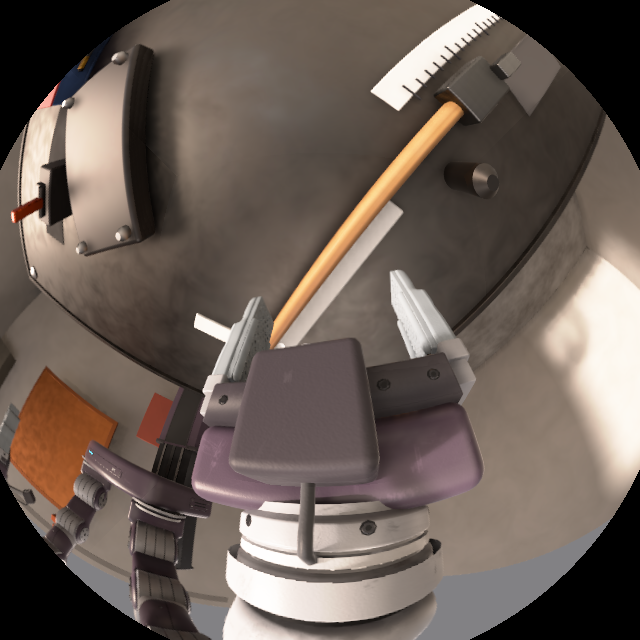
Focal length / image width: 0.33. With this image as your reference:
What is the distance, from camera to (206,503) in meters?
0.35

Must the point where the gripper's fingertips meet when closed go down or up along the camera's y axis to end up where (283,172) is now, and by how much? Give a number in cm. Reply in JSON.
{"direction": "up", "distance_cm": 13.4}

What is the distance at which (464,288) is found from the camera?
10.25 inches

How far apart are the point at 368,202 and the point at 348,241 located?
44mm

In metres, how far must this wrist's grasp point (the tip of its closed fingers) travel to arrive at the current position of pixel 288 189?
0.13

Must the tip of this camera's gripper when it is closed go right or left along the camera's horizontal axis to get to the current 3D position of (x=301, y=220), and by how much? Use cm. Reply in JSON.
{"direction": "left", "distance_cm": 2.6}

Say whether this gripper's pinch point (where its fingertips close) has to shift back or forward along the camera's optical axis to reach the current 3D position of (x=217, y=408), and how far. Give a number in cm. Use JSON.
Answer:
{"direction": "back", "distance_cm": 8.6}

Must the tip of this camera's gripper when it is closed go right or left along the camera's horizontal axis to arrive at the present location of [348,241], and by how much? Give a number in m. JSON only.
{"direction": "right", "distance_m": 0.022}

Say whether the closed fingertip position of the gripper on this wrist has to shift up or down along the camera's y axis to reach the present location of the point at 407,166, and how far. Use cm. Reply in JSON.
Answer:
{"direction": "up", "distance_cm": 12.5}

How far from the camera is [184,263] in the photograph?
9.41 inches

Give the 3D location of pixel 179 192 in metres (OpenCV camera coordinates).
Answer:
(-0.165, -0.149, 0.180)

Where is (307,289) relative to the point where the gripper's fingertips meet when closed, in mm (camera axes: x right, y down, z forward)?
(-20, -18, 75)

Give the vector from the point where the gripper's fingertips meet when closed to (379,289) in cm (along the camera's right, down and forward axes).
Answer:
(7.1, -2.4, 10.9)

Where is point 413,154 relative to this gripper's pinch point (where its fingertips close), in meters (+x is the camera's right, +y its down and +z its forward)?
(0.080, -0.136, -0.017)

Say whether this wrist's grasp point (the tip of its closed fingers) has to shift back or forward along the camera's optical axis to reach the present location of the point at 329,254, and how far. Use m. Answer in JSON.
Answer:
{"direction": "forward", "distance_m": 0.051}

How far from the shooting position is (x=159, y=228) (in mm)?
204

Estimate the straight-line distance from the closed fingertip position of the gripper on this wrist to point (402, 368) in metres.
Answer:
0.10

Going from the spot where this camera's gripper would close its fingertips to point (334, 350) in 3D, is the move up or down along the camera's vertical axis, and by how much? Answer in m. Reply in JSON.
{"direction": "down", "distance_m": 0.024}

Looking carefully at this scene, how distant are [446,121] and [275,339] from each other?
1.065ft
